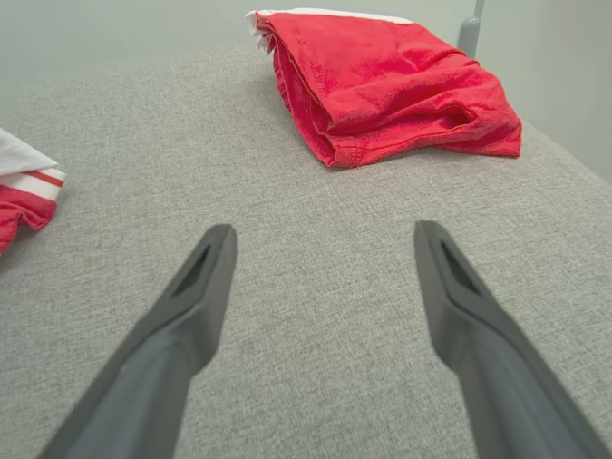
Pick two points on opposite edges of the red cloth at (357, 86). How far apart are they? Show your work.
Physical span: about 14.5 cm
Endpoints: (279, 89), (500, 83)
Span in the image = sqrt((500 - 279)^2 + (89 - 83)^2) = 221 px
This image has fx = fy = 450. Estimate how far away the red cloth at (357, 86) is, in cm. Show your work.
Depth = focal length * physical span / span in the image = 450 * 14.5 / 221 = 29.5 cm
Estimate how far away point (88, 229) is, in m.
0.230
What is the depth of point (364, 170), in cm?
27.0
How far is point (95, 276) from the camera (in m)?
0.207
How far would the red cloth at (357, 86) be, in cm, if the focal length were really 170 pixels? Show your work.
Depth = focal length * physical span / span in the image = 170 * 14.5 / 221 = 11.2 cm
